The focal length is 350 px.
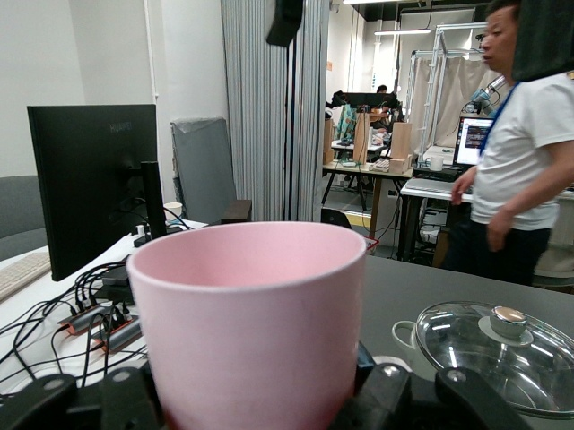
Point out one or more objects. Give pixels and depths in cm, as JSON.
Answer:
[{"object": "cup", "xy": [251, 322], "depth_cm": 7.6}]

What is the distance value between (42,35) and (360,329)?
2.416m

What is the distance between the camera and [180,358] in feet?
0.270

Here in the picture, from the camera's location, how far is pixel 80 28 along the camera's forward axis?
2135 millimetres

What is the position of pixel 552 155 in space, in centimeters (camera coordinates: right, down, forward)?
(89.1, -21.6, 117.0)

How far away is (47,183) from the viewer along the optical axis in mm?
596

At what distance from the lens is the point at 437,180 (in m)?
2.303

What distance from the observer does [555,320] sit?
0.798 metres

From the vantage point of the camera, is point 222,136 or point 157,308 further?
point 222,136

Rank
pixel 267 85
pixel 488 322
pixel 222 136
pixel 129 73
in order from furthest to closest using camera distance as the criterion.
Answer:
pixel 222 136 > pixel 267 85 > pixel 129 73 > pixel 488 322

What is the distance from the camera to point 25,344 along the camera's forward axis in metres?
0.696

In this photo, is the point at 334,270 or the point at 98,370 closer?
the point at 334,270

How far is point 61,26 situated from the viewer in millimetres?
2092

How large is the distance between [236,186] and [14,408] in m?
2.587

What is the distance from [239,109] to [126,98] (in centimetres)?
72.7

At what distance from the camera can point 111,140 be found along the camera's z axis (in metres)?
0.785

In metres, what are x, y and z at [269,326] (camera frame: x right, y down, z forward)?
(-0.005, 0.024, 0.077)

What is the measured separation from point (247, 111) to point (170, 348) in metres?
2.480
